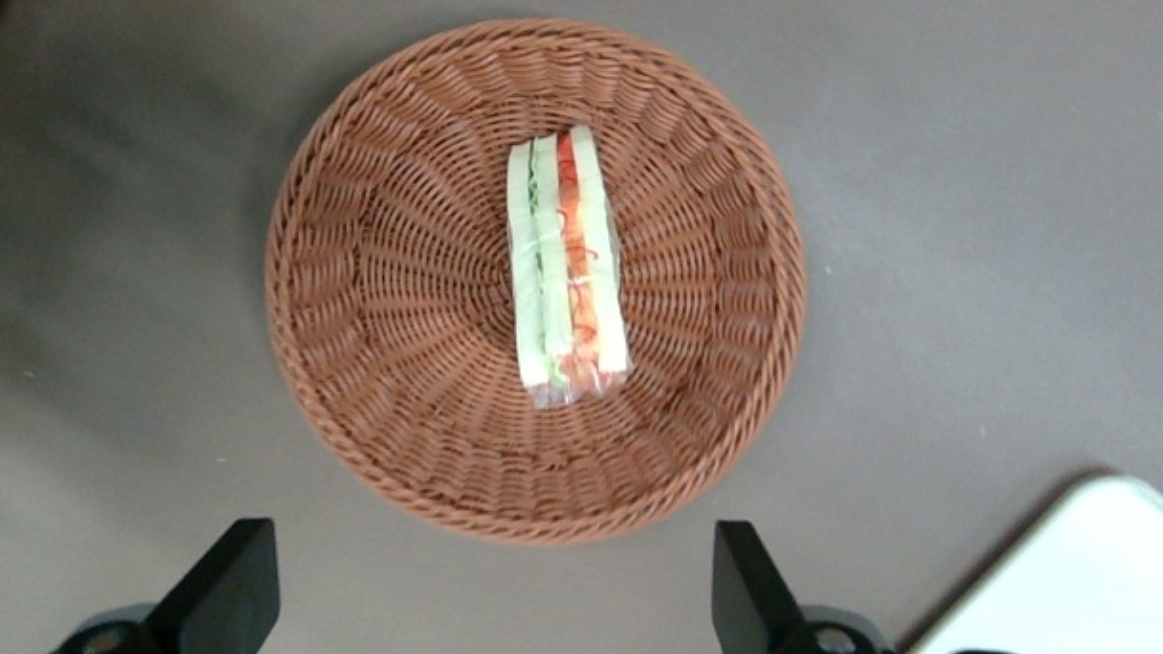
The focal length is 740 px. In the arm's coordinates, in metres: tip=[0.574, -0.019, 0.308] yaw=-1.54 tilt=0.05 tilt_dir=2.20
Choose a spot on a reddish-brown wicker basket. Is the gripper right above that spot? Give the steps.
Reddish-brown wicker basket: pixel (387, 253)
Going straight down, the gripper lands at: (543, 332)
Gap right in the image ≈ -0.099 m
Gap up in the image ≈ 0.021 m
Image right, in the arm's axes = (cos(yaw), sin(yaw)) = (cos(-1.54), sin(-1.54)) = (0.031, -1.000)
Image up, in the arm's axes = (-sin(yaw), cos(yaw)) = (1.000, 0.031)
Move = gap right · image right + gap up · image up = -0.099 · (0.031, -1.000) + 0.021 · (1.000, 0.031) = (0.018, 0.100) m
Goal = tip + move = (0.574, -0.019) + (0.018, 0.100) = (0.592, 0.081) m
Length of the move = √(0.018² + 0.100²) = 0.102 m
Lined up (within 0.02 m)? 0.102 ≥ 0.02, so no
